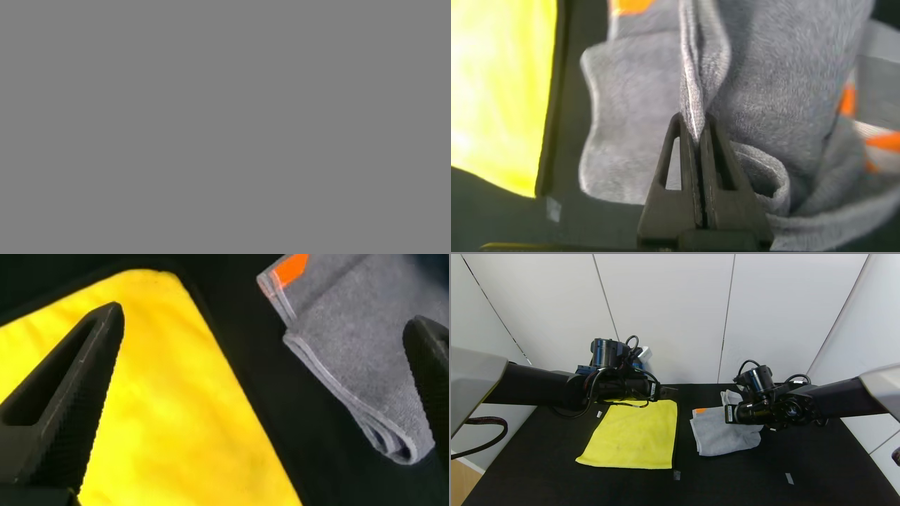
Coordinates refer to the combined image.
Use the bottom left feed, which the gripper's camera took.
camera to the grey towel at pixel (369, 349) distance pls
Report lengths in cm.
Roughly 31 cm.
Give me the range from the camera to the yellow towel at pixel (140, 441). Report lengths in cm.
Estimated at 27 cm.
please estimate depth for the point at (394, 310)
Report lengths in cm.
Somewhere near 32 cm.
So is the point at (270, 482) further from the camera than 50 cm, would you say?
no
